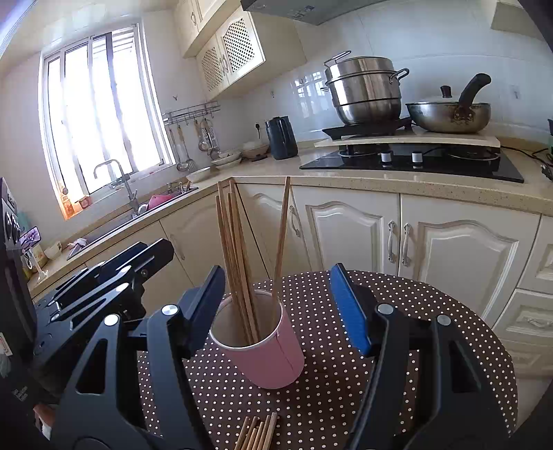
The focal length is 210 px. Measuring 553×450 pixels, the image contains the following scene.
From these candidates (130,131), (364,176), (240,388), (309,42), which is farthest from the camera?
(130,131)

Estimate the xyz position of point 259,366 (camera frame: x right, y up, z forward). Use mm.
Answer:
(-19, -152, 172)

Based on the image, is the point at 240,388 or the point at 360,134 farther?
the point at 360,134

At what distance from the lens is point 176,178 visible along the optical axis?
139.5cm

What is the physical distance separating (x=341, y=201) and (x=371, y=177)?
0.141 meters

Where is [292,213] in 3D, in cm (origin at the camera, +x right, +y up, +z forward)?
(5.5, -0.3, 85.9)

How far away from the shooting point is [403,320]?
0.221 ft

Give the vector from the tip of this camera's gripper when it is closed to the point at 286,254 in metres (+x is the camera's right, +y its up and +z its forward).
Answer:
(0.039, -0.173, 0.930)

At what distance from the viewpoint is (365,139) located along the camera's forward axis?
615 millimetres

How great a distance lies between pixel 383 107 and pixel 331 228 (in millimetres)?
472

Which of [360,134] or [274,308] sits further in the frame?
[360,134]

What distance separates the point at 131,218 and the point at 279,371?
1.302 metres

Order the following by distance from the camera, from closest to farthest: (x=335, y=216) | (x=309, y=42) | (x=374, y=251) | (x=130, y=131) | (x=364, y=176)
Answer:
(x=364, y=176) → (x=374, y=251) → (x=335, y=216) → (x=309, y=42) → (x=130, y=131)

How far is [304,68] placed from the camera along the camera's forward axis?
3.611 ft

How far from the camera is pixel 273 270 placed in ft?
4.085

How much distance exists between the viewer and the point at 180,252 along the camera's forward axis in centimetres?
94.3

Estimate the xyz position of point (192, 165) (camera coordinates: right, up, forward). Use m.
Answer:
(-0.632, 0.350, 1.453)

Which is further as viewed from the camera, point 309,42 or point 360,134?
point 309,42

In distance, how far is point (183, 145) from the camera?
55.16 inches

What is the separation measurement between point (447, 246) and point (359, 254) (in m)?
0.319

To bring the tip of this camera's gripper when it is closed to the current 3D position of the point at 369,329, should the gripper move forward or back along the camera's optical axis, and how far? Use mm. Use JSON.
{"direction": "back", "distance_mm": 60}

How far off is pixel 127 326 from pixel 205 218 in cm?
98.8

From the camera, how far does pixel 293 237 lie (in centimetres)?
93.1

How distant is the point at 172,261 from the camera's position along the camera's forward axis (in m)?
0.920

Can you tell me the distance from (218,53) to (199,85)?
0.359 m

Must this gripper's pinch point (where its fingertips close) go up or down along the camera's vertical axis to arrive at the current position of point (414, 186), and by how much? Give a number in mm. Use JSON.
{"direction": "up", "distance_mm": 101}

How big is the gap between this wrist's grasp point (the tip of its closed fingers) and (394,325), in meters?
0.078
